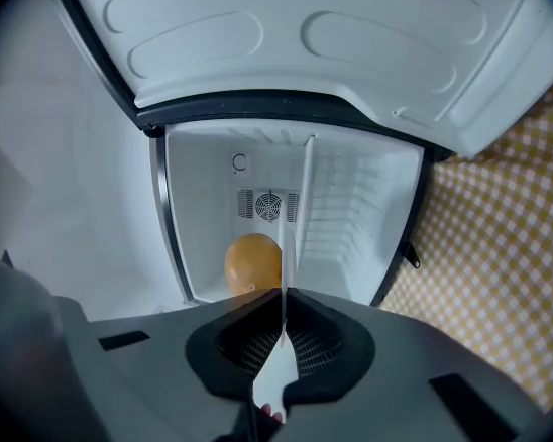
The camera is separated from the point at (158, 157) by 21.6cm.
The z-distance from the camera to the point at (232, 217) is 47.3cm.
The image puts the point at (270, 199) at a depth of 43.4cm.
